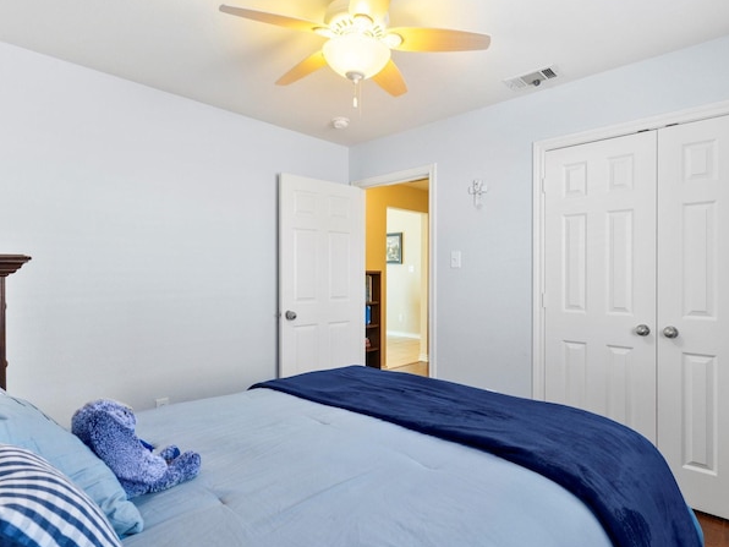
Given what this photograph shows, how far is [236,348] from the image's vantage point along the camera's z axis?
326 cm

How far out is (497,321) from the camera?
3.06m

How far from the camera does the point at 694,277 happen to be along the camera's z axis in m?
2.30

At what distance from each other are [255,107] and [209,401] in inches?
84.2

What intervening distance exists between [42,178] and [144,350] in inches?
44.4

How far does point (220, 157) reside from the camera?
3219mm

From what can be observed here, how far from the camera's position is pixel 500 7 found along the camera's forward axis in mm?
1971

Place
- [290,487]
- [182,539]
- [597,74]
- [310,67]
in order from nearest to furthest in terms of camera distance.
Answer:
[182,539] → [290,487] → [310,67] → [597,74]

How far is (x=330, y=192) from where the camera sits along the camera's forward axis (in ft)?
12.4

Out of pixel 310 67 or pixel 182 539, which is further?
pixel 310 67

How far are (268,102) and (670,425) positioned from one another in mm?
3099

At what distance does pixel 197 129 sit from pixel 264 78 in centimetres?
68

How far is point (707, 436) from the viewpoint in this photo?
2.26 metres

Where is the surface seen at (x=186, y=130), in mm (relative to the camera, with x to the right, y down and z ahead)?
(-1196, -961, 3040)

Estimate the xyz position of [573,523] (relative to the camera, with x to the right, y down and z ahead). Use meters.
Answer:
(0.47, 0.56, 1.00)

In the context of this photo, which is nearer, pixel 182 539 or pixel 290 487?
pixel 182 539

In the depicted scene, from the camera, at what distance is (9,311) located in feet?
7.71

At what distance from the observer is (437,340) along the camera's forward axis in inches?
132

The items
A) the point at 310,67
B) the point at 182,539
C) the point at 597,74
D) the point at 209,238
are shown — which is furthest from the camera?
the point at 209,238

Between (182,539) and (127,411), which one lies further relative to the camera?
(127,411)

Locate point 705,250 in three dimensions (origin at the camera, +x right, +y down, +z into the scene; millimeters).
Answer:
(1733, -118, 2266)

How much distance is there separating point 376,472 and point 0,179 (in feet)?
8.06

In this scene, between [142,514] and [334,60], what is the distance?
1.68 m
